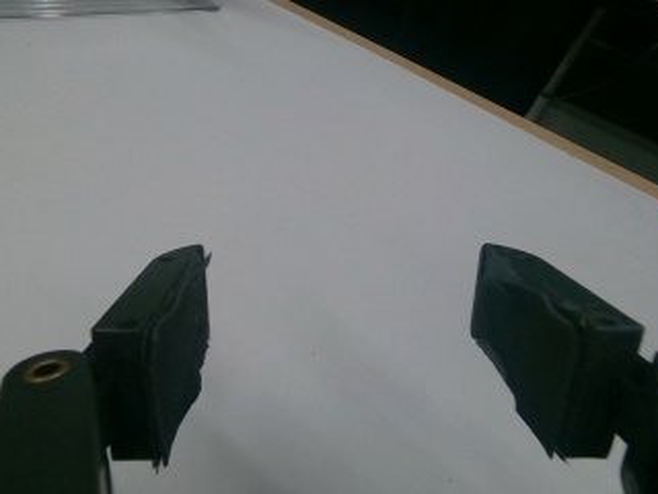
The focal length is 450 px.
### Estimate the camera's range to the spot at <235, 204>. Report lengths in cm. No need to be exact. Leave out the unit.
22

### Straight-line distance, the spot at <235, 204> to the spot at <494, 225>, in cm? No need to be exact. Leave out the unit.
15

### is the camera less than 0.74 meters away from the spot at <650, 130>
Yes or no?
No

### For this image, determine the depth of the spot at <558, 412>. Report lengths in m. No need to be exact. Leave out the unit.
0.08

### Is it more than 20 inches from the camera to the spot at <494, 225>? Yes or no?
No

